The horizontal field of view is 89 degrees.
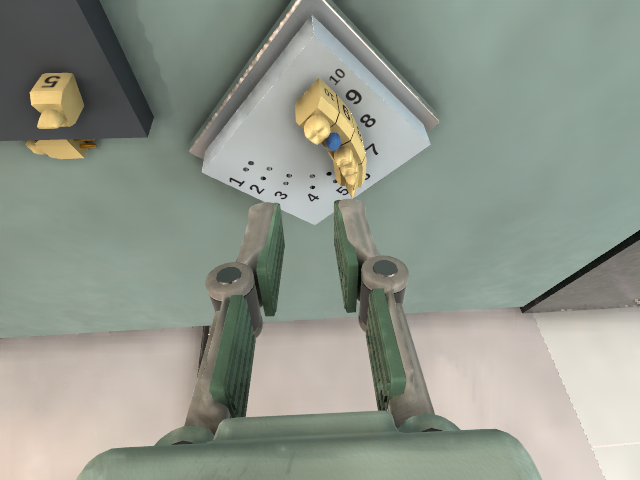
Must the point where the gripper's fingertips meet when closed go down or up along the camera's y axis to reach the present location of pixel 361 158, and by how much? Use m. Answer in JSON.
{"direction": "up", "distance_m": 0.043}

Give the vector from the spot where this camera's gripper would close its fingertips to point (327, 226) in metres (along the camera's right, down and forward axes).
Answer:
(0.012, -0.014, 0.164)

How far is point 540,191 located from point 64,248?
0.430m

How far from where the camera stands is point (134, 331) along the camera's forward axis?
53.4 cm

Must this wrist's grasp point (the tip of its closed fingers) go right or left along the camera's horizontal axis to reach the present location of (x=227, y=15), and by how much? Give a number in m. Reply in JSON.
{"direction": "left", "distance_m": 0.038}

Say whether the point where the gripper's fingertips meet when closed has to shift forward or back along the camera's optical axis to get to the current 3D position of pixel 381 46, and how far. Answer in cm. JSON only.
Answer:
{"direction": "forward", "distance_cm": 3.1}

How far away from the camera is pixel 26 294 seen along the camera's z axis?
14.66 inches

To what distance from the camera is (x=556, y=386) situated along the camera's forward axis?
50.7 cm

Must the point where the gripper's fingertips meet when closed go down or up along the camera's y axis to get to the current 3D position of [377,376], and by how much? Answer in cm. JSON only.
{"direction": "down", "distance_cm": 3.6}

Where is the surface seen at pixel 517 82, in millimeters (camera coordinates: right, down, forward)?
(116, -92, 190)

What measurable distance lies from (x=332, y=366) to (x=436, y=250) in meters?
0.270

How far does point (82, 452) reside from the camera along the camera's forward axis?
0.444 meters

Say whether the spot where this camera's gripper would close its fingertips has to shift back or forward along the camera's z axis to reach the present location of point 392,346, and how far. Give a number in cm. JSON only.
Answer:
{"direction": "back", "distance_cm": 5.6}

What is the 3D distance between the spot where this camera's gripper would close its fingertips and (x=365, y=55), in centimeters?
9.8

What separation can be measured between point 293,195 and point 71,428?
50.9 centimetres

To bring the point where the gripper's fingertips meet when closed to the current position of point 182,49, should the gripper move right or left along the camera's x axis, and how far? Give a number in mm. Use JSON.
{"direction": "left", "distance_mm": 64}

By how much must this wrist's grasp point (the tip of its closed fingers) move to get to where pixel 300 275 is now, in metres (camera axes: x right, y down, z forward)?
(-0.018, 0.040, 0.245)

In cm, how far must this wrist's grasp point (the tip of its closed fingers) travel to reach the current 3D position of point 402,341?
6.5

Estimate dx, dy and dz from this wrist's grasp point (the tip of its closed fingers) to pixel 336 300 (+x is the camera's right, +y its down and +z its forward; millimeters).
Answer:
(28, 84, 320)

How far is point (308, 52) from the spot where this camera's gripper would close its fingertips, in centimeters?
8.1
